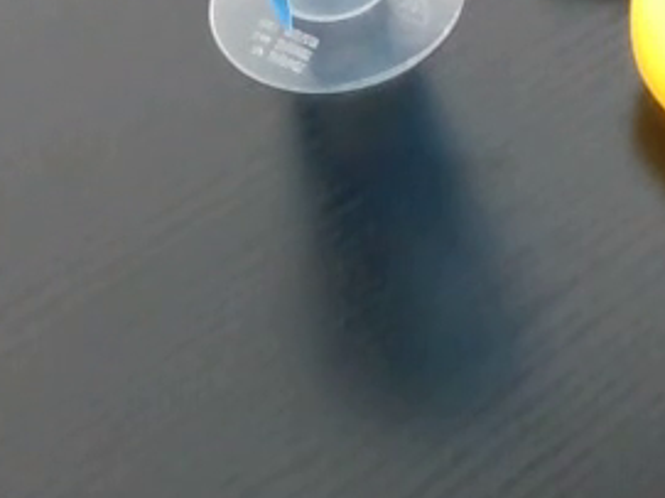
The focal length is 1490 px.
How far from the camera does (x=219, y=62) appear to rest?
302mm

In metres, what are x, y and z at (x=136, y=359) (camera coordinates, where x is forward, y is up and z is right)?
(0.257, -0.019, -0.034)

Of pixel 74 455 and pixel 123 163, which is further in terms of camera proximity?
pixel 123 163

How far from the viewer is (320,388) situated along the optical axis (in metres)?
0.246

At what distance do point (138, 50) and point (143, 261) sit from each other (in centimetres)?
5.6

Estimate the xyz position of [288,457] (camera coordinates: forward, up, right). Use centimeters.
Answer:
(23.8, -3.4, -0.7)

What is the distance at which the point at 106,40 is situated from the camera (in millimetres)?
311

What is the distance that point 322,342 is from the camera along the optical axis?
252 millimetres

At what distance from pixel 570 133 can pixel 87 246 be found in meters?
0.090

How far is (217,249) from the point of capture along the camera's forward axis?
0.270 m

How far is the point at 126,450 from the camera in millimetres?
245

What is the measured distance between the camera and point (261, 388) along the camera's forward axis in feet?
0.814

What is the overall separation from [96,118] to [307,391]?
0.081 meters

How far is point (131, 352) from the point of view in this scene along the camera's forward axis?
0.846 feet

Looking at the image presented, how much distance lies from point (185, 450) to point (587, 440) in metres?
0.065

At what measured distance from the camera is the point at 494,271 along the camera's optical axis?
0.839ft

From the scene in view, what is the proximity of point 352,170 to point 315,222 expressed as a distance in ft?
0.044

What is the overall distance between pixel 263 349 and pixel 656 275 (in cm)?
6.7

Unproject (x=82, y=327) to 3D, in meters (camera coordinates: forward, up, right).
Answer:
(0.263, -0.014, -0.044)
